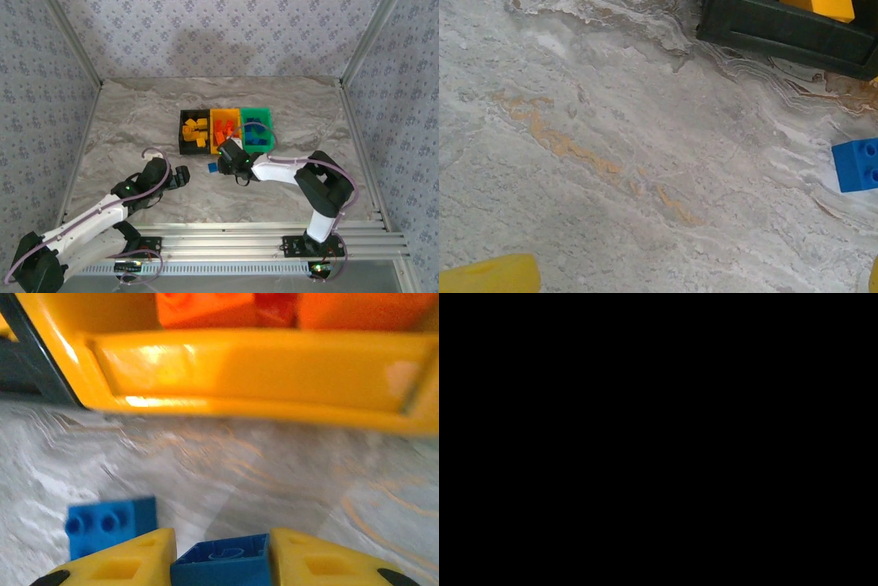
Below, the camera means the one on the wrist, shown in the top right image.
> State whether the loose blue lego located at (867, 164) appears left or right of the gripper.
Right.
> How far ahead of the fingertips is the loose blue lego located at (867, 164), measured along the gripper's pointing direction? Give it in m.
0.114m.
